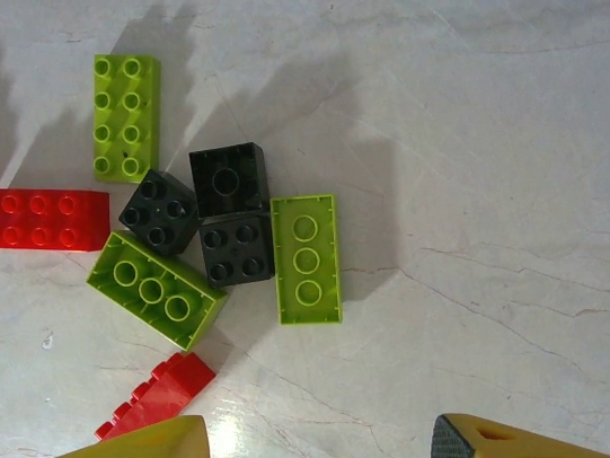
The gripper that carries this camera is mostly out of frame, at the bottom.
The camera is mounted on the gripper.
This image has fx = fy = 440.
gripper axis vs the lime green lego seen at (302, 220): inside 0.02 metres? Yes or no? Yes
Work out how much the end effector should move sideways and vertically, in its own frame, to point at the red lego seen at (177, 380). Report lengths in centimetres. left: 6.9 / down: 7.1
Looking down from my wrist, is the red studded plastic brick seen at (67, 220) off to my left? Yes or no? Yes
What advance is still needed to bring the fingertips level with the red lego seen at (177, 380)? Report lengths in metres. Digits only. 0.103
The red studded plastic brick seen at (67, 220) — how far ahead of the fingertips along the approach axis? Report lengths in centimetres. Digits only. 14.4
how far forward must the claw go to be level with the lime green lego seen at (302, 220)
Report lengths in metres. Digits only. 0.140
